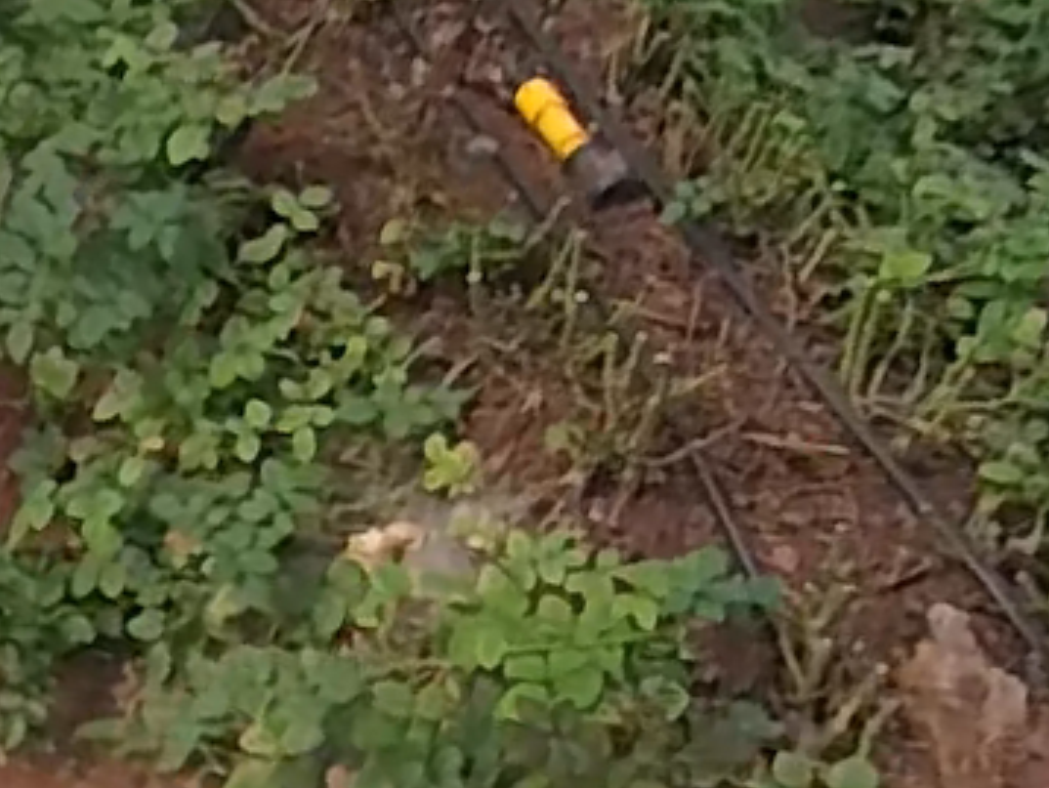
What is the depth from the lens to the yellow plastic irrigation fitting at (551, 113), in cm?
185.2
